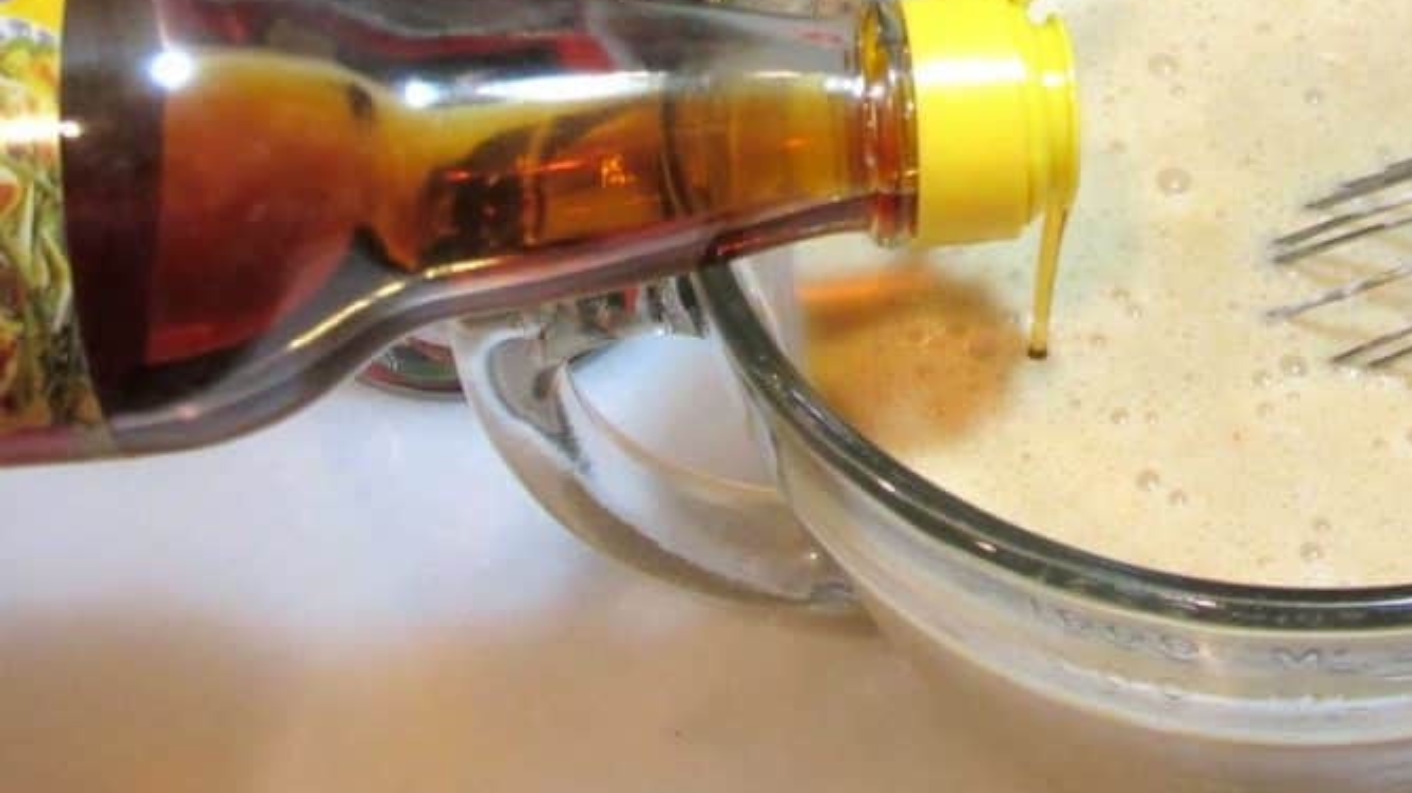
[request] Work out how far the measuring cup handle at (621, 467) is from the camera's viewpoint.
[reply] Looks like 55.4 cm.
